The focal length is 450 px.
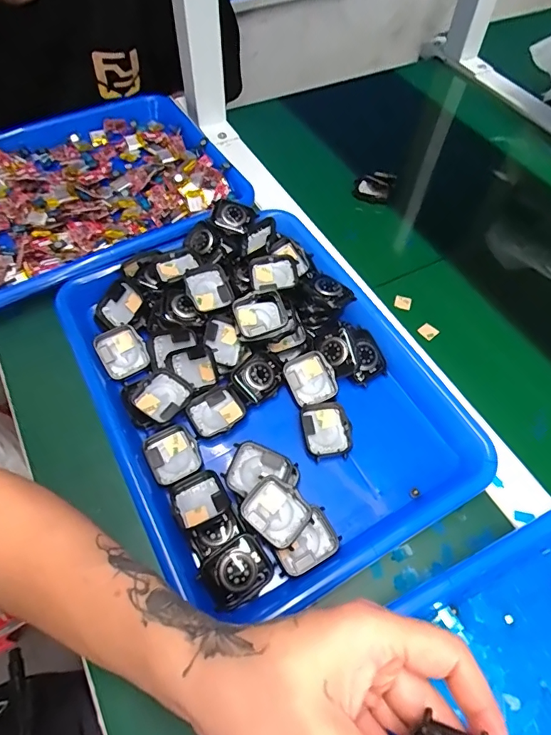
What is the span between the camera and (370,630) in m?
0.196

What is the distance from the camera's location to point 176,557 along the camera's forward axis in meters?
0.307

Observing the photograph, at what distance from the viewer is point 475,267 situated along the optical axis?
1.623m

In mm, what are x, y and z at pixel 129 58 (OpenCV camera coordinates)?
(-208, -442, 642)

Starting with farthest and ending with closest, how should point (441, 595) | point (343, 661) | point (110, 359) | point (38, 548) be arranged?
point (110, 359)
point (441, 595)
point (38, 548)
point (343, 661)

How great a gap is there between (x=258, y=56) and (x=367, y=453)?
115.7cm

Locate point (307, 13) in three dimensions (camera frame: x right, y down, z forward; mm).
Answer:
(79, -862, 1091)

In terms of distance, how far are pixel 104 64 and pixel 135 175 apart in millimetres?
252

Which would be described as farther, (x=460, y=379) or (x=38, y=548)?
(x=460, y=379)

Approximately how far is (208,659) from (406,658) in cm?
8.6

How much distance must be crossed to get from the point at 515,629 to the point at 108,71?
0.795m

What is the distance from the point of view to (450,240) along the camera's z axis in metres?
1.302

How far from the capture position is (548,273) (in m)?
0.700

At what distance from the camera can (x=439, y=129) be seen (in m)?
0.782

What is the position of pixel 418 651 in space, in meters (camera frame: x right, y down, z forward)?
(0.062, 0.123, 0.195)

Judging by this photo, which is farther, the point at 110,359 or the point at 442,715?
the point at 110,359

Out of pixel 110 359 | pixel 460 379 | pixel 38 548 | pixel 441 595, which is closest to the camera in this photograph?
pixel 38 548

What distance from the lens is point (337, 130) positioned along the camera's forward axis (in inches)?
30.54

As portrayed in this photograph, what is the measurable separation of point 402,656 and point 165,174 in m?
0.489

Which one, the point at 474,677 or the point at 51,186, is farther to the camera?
the point at 51,186

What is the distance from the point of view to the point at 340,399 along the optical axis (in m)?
0.376

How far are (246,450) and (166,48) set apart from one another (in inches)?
26.25

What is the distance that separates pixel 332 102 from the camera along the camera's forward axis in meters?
0.720
